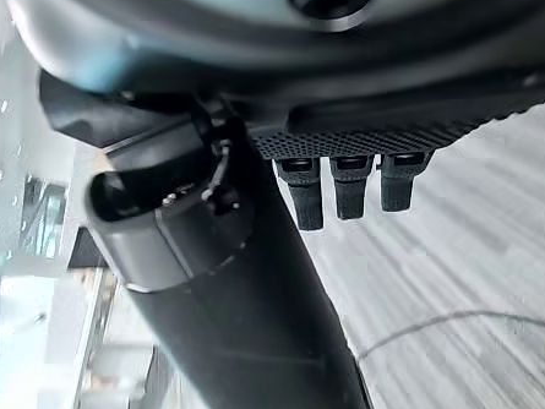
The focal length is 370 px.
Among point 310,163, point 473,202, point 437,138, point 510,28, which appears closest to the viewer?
point 510,28

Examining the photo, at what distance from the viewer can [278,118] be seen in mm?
63

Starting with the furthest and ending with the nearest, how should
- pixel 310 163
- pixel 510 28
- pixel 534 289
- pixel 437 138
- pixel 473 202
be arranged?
pixel 473 202, pixel 534 289, pixel 310 163, pixel 437 138, pixel 510 28

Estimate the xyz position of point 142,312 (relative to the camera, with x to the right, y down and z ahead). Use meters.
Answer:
(-0.023, 0.019, 0.065)

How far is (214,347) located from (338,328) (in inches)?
1.02

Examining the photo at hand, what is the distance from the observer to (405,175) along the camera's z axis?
129 millimetres

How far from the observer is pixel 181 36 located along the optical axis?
0.050 metres

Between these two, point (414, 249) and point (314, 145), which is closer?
point (314, 145)

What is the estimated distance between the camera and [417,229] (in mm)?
946

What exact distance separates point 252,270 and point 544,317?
766 millimetres

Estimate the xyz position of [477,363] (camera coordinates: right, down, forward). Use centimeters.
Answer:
(42.7, 33.0, 70.7)

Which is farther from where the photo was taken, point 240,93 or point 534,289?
point 534,289

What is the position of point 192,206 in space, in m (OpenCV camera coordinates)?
(-0.012, 0.000, 0.058)

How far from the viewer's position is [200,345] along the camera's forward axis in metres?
0.063

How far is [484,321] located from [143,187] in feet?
2.738

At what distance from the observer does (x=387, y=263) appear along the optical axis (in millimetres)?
1013

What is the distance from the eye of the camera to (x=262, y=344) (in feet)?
0.202

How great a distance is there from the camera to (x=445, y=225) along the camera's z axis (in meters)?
0.866

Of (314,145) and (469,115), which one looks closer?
(469,115)

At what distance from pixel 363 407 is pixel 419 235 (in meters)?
0.930

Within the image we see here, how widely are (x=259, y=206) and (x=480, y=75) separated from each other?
38 millimetres

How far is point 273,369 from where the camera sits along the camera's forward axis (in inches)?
2.47
